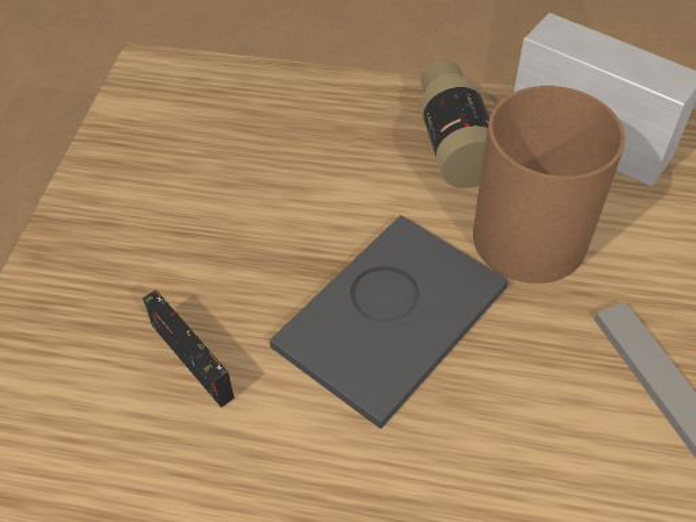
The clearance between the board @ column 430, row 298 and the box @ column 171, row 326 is 4 cm.
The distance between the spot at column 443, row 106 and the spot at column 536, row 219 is 13 cm.
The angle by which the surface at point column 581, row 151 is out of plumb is 1 deg.
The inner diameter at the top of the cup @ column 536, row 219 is 7 cm.
